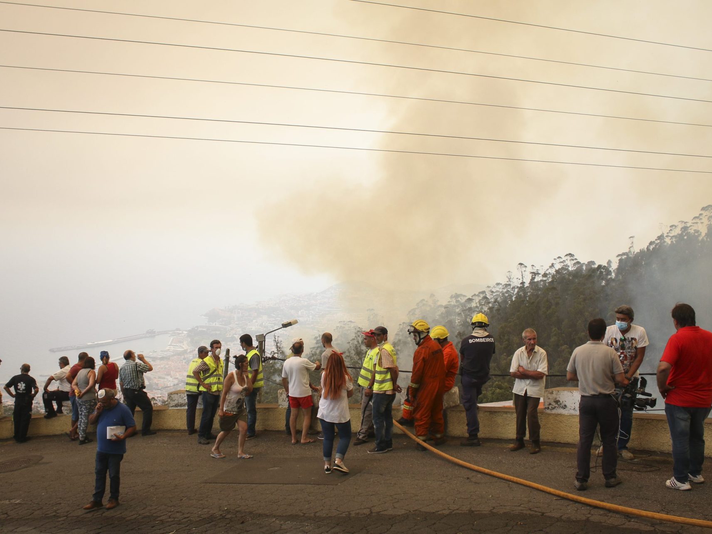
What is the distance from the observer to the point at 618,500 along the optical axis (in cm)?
521

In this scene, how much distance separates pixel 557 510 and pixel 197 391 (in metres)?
6.54

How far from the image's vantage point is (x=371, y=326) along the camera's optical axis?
224 feet

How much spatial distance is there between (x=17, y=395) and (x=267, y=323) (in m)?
37.4

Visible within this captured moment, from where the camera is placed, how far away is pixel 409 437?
8616mm

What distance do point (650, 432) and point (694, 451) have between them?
4.39 ft

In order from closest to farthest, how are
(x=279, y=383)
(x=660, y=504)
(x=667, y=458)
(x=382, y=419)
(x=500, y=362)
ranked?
(x=660, y=504) → (x=667, y=458) → (x=382, y=419) → (x=279, y=383) → (x=500, y=362)

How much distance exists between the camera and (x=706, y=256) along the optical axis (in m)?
74.2

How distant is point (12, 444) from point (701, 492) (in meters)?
11.1

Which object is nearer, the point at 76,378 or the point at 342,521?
the point at 342,521

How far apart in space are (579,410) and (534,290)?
221 feet

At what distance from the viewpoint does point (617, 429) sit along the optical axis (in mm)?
5538

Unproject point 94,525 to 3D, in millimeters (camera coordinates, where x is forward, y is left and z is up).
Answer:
(5644, 2658, -2632)

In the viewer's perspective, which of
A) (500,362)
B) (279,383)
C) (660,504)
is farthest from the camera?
(500,362)

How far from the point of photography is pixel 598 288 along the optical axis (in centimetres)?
7093

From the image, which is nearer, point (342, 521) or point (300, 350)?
point (342, 521)

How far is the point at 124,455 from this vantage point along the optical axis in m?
8.69

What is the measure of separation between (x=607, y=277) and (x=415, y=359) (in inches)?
2865

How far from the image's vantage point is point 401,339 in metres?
73.9

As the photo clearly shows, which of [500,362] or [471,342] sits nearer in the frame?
[471,342]

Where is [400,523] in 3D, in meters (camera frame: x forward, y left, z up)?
(5.07, -0.40, -2.33)

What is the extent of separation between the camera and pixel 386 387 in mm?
7597

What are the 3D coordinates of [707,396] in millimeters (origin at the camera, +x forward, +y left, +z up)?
(5320, -3302, -1221)
